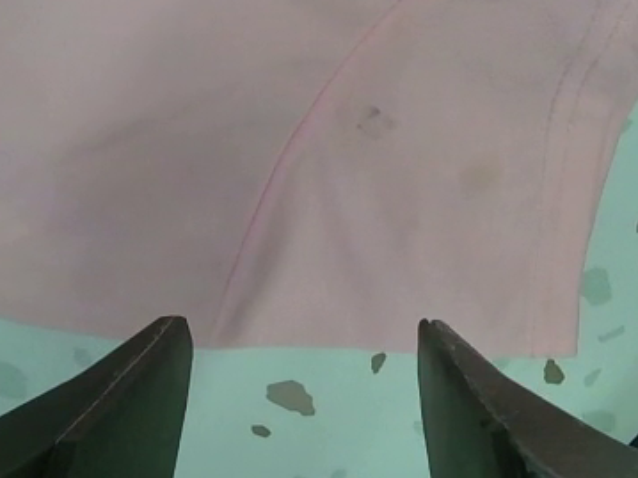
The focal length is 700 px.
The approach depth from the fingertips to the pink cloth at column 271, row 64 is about 87 mm.
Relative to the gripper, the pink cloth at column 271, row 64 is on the left.
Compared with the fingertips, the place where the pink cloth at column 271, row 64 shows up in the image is higher.
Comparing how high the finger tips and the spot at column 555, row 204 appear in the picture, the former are lower.
